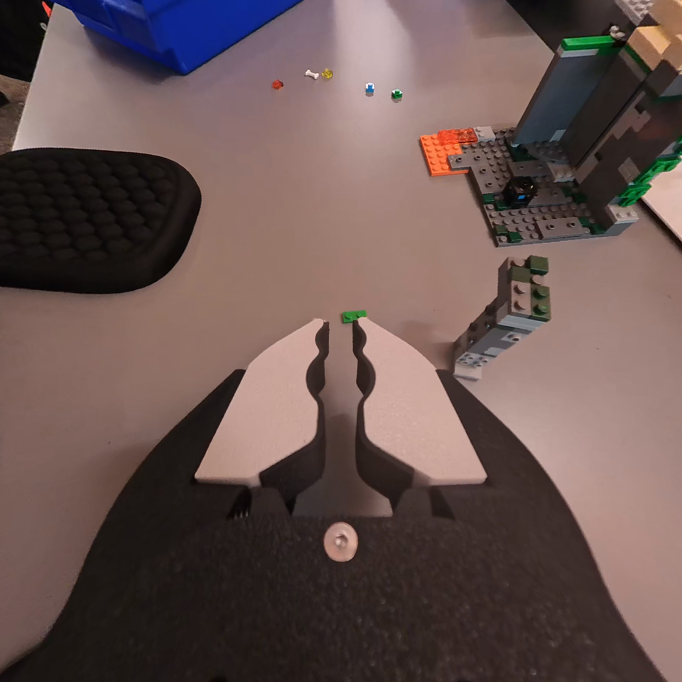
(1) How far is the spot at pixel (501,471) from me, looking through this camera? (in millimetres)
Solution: I'd estimate 65 mm.
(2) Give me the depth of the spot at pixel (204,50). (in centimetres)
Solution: Somewhere near 30.5 cm.
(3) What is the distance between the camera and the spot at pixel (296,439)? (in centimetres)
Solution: It's 7.2 cm away.
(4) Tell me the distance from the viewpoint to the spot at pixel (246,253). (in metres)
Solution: Close to 0.219 m.
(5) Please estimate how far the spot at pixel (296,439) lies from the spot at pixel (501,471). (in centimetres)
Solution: About 4.8 cm apart.
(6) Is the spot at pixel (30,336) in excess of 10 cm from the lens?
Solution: yep
